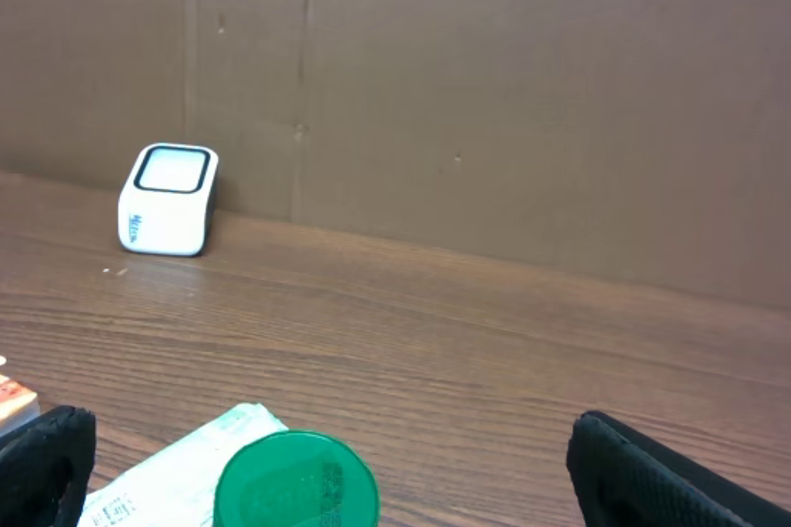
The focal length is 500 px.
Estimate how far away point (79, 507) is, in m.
0.091
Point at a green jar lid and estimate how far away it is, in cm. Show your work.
Pixel: (295, 483)
Edge pixels: (220, 480), (373, 480)
Size in the image = 373 - 220 = 153 px
Real size: about 6.3 cm
Distance = focal length * real size / size in the image = 500 * 6.3 / 153 = 20.6 cm
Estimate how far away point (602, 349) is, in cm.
46.3
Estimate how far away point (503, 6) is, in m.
0.517
